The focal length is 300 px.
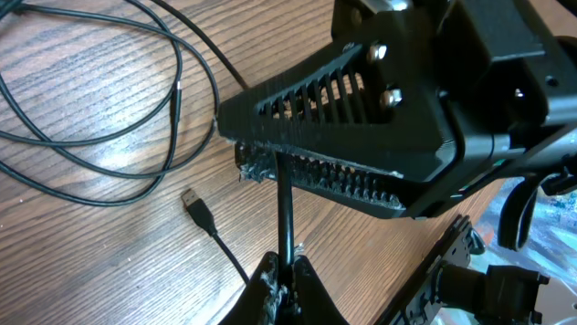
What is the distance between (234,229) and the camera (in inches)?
12.03

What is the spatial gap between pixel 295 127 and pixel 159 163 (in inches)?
7.85

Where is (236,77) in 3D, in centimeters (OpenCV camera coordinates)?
(-5.4, -8.8, 30.7)

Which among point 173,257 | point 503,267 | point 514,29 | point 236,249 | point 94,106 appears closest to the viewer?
point 514,29

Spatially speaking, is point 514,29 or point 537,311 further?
point 537,311

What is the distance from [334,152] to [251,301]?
0.053 metres

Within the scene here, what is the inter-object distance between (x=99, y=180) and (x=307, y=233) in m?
0.225

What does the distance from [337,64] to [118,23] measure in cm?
22.5

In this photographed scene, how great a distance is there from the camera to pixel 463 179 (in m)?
0.096

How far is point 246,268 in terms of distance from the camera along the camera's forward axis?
1.029 ft

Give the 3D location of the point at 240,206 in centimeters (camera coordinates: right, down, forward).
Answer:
(-5.0, 4.6, 31.0)

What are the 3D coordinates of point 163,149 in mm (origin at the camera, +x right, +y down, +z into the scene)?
(-112, -12, 267)

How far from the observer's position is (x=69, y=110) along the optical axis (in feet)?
0.747

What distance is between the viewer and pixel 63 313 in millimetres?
225

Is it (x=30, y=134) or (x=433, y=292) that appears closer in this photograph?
(x=30, y=134)

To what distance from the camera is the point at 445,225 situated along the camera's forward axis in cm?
54.5

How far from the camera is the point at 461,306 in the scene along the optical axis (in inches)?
16.28

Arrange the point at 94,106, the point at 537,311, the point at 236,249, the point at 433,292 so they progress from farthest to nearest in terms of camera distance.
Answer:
the point at 433,292 → the point at 537,311 → the point at 236,249 → the point at 94,106

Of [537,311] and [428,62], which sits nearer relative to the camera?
[428,62]

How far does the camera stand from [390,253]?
1.480 feet

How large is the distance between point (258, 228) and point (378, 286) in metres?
0.229

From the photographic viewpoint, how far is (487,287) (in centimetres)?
38.7

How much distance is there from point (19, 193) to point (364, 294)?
400 mm
